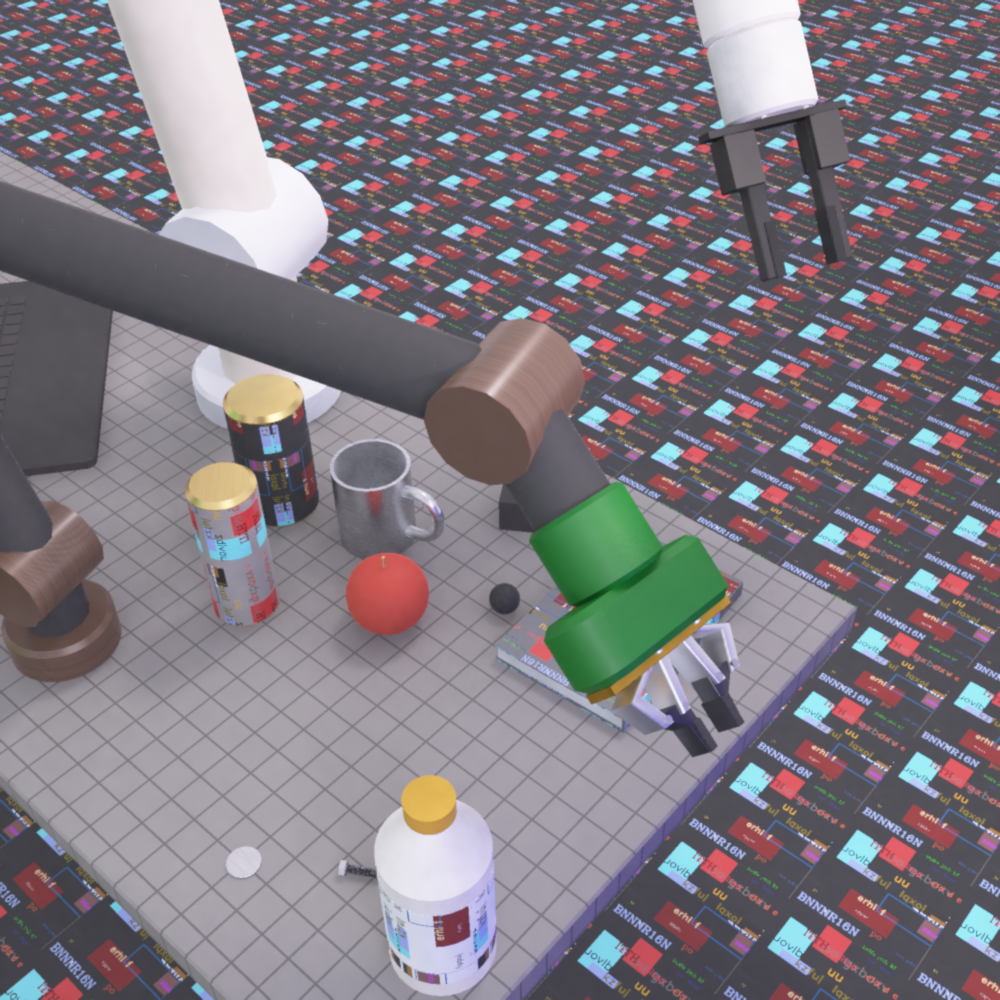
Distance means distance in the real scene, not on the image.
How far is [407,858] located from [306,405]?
22.61 inches

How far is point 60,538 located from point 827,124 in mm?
637

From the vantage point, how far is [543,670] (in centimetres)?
93.7

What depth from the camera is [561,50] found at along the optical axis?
3.383m

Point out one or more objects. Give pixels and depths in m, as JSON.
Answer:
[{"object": "can", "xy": [274, 445], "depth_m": 1.017}]

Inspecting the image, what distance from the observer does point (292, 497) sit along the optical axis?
3.475 ft

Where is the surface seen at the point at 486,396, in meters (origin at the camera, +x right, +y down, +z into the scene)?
(-0.007, -0.054, 0.645)

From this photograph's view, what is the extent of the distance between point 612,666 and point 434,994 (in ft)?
0.886

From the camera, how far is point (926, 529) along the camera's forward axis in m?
1.963

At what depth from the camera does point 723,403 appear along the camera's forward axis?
7.257ft

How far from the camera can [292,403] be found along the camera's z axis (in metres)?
1.012

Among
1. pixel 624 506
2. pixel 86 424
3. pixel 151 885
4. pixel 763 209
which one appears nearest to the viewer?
pixel 624 506

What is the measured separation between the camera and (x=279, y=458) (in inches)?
40.44

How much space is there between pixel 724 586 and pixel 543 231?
2070mm

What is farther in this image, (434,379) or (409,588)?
(409,588)

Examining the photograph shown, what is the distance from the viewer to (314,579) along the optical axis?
1034mm

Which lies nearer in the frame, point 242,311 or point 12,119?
point 242,311

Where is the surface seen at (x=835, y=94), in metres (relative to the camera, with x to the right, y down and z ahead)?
(0.849, -1.027, 3.145)
